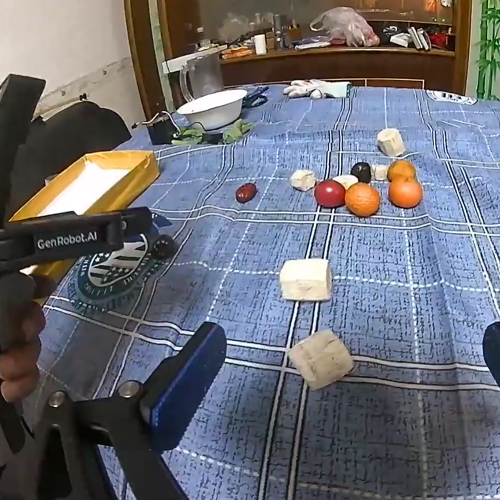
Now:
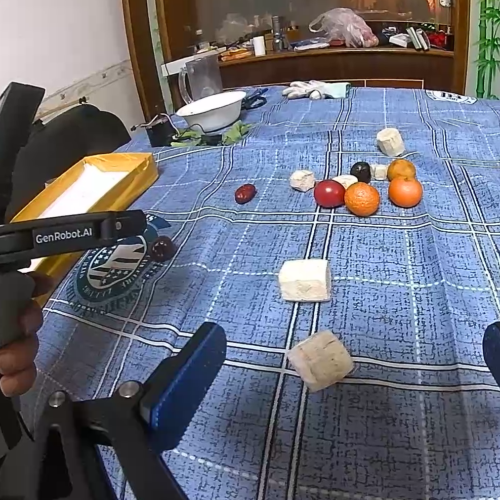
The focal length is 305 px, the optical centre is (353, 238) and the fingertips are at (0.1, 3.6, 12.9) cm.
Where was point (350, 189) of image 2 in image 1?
[351, 190]
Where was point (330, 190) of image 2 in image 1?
[331, 190]
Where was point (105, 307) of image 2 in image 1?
[107, 304]
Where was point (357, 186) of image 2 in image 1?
[358, 186]
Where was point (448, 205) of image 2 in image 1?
[448, 206]
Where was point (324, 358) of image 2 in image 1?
[324, 356]
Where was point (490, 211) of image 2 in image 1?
[490, 212]
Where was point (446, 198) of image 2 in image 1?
[446, 199]
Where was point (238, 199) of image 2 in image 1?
[239, 198]
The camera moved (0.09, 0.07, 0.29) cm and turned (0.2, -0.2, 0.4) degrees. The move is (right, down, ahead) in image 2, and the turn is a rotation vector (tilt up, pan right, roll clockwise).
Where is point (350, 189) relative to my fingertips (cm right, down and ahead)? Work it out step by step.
In image 1: (351, 190)
Lens distortion: small
Corrected for the turn = (351, 190) rotated by (-0.2, 0.2, -0.4) degrees = (352, 191)
Parallax in x = 352 - 350 = 2 px, too small to triangulate
Depth by eye ≈ 29.0 cm
Right of the camera = (x - centre x) * depth / focal length = (350 - 353) * 29.0 / 305 = -0.3 cm
Down from the camera = (y - centre y) * depth / focal length = (189 - 238) * 29.0 / 305 = -4.7 cm
Offset = (right, down, depth) - fingertips = (-0.3, -4.7, 29.0) - (0.1, 3.6, 12.9) = (-0.4, -8.3, 16.1) cm
Is that point where the fingertips would close? no
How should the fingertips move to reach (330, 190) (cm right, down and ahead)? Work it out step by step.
In image 1: (331, 190)
Lens distortion: small
Corrected for the turn = (331, 190) rotated by (-0.2, 0.2, -0.4) degrees = (332, 191)
Parallax in x = 332 - 330 = 2 px, too small to triangulate
Depth by eye ≈ 30.1 cm
Right of the camera = (x - centre x) * depth / focal length = (330 - 353) * 30.1 / 305 = -2.3 cm
Down from the camera = (y - centre y) * depth / focal length = (190 - 238) * 30.1 / 305 = -4.7 cm
Offset = (right, down, depth) - fingertips = (-2.3, -4.7, 30.1) - (0.1, 3.6, 12.9) = (-2.4, -8.3, 17.2) cm
Is that point where the fingertips would close? no
